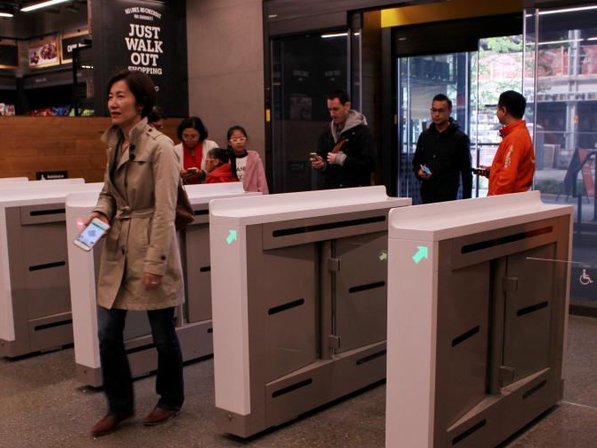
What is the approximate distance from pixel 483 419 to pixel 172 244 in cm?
143

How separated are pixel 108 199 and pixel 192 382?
123 cm

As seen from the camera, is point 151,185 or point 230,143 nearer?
point 151,185

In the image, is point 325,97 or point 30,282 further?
point 325,97

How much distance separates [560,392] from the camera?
318cm

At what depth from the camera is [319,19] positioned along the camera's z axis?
6557mm

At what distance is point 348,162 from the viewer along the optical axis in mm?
4646

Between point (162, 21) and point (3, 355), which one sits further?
point (162, 21)

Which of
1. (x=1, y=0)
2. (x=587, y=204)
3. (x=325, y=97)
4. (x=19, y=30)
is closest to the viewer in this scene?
(x=587, y=204)

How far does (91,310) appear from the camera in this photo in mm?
3475

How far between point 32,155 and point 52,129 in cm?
33

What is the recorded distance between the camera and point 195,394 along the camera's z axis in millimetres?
3476

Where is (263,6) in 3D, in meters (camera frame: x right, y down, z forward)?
(-0.36, -2.23, 6.99)

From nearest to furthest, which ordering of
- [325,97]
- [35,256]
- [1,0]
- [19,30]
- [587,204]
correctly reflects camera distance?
[35,256] < [587,204] < [325,97] < [1,0] < [19,30]

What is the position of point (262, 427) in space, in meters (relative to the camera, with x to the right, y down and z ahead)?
(-0.16, 0.88, 2.95)

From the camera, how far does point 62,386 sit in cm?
364

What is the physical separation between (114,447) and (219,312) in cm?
71

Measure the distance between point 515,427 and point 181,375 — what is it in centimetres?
147

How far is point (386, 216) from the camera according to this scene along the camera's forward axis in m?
3.50

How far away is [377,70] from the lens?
7.02 m

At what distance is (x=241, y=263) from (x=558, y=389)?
5.22ft

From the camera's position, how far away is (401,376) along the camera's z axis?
2.38 m

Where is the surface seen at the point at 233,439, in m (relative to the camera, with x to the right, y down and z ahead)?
(-0.28, 0.92, 2.93)
